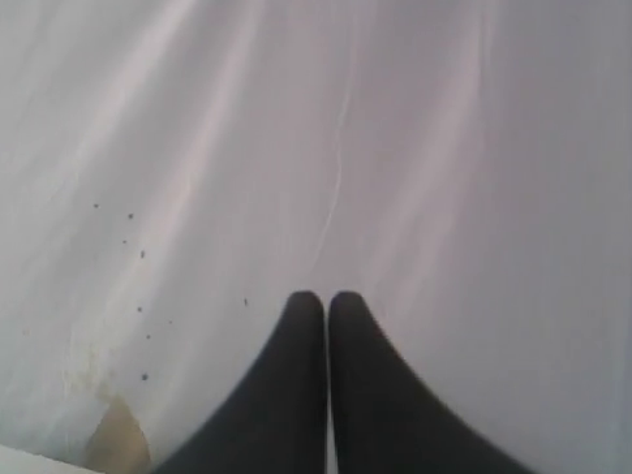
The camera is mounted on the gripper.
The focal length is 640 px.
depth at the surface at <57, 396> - 98 centimetres
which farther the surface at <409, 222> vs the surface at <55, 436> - The surface at <55, 436>
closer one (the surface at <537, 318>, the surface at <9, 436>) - The surface at <537, 318>
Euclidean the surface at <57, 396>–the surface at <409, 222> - 59 centimetres
